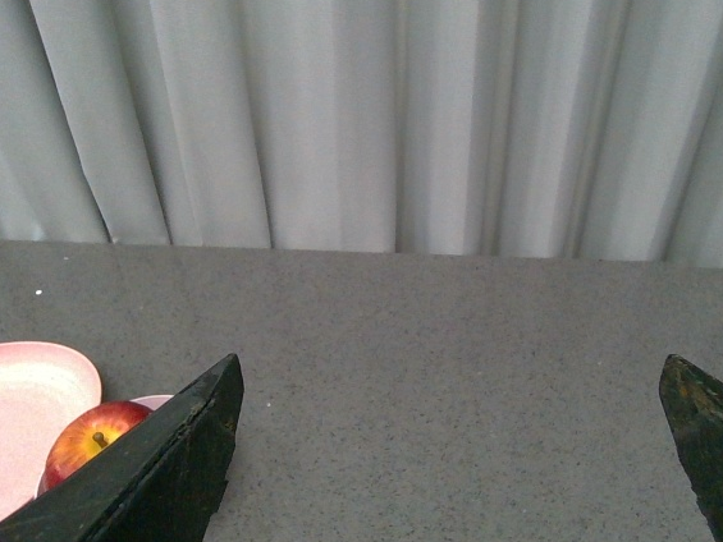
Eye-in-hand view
Tell me the end-effector-frame translation to the apple at <85, 441>. Report lengths in m. Positive means left and up and forward.
[0.209, -0.196, 0.142]

